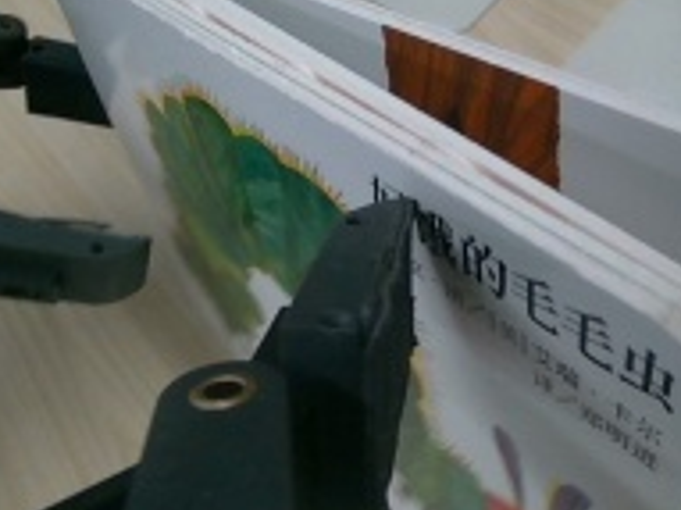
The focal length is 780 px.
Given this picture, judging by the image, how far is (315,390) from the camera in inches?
2.86

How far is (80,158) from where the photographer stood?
34.9 centimetres

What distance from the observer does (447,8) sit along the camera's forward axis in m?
0.294

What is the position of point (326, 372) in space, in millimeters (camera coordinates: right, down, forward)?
(-1, 10, 72)

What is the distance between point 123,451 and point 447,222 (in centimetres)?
20.1

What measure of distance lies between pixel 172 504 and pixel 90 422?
233mm

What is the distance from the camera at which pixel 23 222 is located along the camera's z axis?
0.194 metres

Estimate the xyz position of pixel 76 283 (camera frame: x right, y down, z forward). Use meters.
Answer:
(-0.061, 0.006, 0.198)

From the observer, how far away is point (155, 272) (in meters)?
0.296

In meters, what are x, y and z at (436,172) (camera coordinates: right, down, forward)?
(0.012, -0.010, 0.093)

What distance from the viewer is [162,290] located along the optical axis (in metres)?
0.290

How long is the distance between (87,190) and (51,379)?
0.266 feet

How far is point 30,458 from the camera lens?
28.2cm

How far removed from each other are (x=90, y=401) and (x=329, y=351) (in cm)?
22.9

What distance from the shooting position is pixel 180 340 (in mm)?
277

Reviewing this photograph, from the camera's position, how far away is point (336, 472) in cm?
7.5
